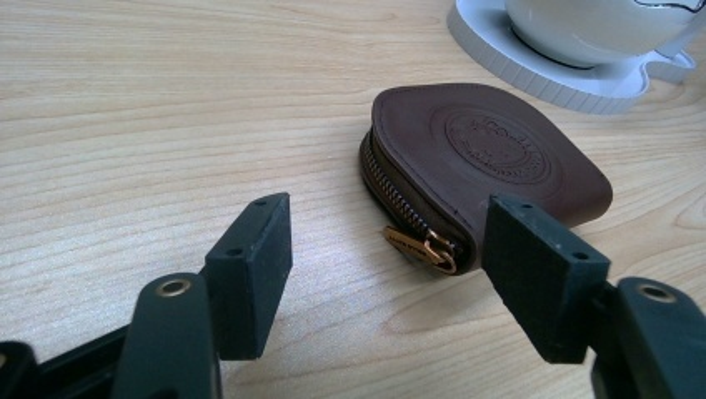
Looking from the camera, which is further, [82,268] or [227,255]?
[82,268]

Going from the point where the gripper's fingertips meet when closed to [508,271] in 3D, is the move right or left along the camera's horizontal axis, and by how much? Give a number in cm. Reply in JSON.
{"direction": "right", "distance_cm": 2.7}

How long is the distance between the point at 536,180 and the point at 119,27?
0.218m

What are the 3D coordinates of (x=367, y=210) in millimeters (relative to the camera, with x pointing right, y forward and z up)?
(7, 153, -5)

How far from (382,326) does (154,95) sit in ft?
0.463

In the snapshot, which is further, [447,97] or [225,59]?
[225,59]

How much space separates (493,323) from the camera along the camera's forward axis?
134mm

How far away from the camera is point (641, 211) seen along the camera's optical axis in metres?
0.199

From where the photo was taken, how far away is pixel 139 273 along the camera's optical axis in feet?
0.371

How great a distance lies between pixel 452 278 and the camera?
14.2 cm

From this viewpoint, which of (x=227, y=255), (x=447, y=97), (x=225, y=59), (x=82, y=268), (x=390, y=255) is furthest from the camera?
(x=225, y=59)

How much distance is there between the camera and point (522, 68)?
0.249 m

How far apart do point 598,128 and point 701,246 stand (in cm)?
9.4

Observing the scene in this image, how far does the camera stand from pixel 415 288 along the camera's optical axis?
13.5cm

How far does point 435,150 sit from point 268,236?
0.084 m

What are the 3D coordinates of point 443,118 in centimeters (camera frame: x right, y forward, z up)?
(4.0, 15.7, 3.5)

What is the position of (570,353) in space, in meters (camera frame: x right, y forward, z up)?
(0.044, 0.072, -0.031)

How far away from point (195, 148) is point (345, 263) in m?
0.079

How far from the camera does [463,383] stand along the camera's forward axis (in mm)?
117

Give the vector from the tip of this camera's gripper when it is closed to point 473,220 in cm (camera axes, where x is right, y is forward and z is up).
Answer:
(3.0, 0.9, -0.1)

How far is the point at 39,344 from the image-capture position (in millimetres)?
95

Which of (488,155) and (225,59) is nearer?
(488,155)

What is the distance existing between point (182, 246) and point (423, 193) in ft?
0.278

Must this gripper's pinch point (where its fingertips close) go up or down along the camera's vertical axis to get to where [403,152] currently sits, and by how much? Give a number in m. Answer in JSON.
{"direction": "up", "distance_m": 0.024}

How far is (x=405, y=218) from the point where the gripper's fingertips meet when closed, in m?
0.023

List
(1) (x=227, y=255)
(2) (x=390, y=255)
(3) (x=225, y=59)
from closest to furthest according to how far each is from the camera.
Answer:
(1) (x=227, y=255)
(2) (x=390, y=255)
(3) (x=225, y=59)

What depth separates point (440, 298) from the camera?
0.135 metres
